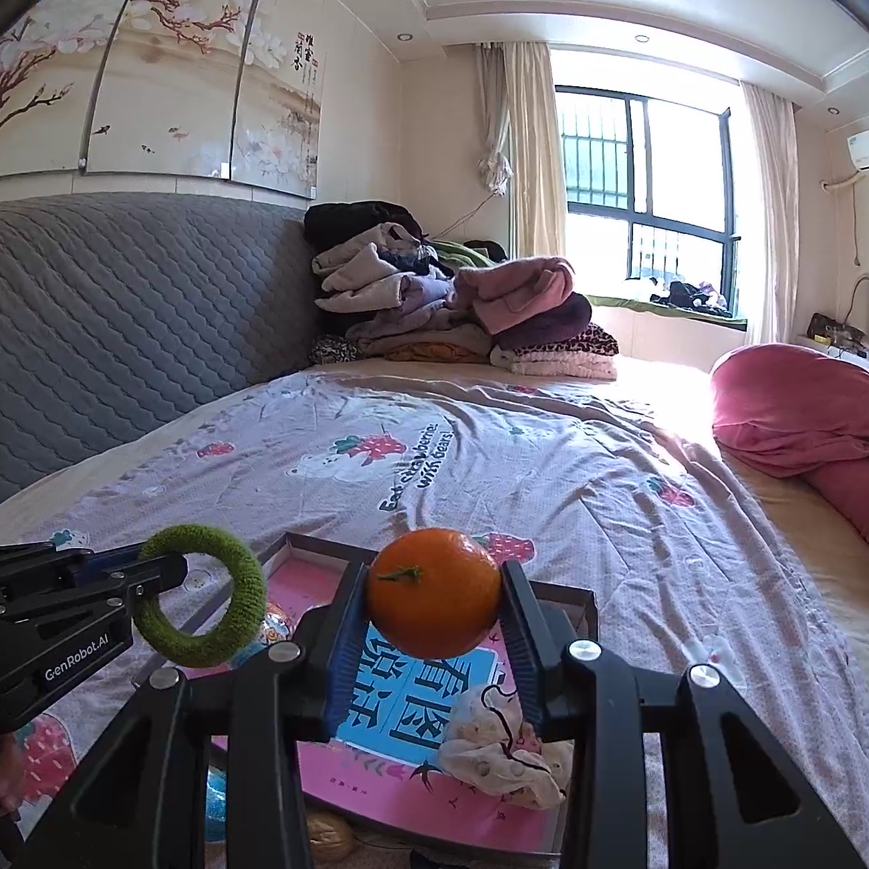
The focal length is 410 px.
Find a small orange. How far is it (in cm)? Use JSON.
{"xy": [434, 583], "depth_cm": 10.2}
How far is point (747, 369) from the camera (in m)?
0.600
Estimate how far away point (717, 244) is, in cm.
240.3
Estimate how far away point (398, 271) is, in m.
1.241
